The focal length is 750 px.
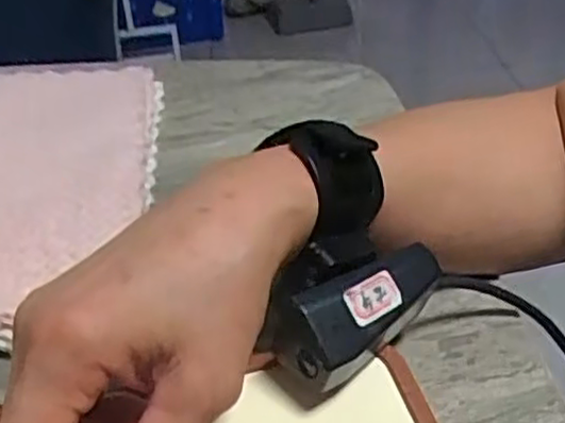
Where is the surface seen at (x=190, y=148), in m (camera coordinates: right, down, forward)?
(-0.056, -0.038, 0.458)

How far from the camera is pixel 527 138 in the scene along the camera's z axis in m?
0.35

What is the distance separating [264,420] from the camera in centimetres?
27.8

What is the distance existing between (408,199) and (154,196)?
16.2 centimetres

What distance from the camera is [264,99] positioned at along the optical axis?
1.630 ft

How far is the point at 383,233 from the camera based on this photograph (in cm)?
30.3

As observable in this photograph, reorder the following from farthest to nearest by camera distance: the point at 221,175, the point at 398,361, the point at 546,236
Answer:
the point at 546,236, the point at 398,361, the point at 221,175

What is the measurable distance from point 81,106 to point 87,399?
27.0 centimetres

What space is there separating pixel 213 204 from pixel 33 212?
16.8 cm

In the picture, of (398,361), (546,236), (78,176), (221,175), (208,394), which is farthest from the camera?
(78,176)

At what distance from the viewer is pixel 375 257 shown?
29.5 cm

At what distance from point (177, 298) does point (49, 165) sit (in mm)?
214

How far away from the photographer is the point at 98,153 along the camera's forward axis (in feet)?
1.37

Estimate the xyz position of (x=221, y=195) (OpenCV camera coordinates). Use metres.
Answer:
(-0.021, -0.006, 0.258)

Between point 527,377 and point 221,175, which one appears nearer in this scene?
point 221,175

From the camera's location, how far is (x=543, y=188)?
344 mm

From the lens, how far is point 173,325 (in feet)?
0.74

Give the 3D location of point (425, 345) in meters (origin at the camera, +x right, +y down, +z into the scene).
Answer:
(0.061, 0.058, 0.325)

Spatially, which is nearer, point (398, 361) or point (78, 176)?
point (398, 361)

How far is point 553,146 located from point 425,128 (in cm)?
6.9

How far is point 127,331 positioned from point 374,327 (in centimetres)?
9.7

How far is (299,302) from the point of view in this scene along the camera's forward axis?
0.881ft

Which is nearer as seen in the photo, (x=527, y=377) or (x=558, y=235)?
(x=527, y=377)
